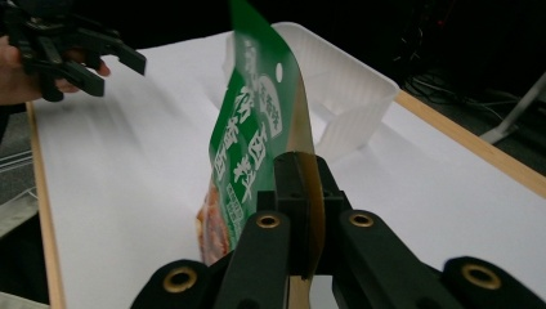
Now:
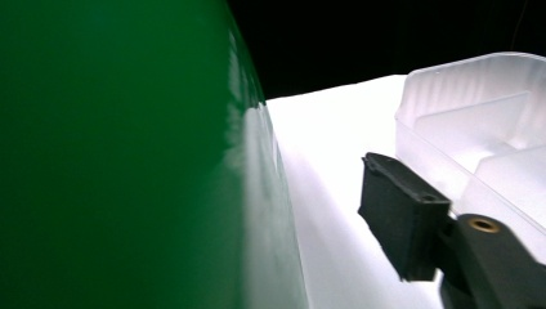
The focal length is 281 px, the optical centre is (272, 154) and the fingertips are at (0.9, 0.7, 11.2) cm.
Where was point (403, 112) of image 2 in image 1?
[228, 64]
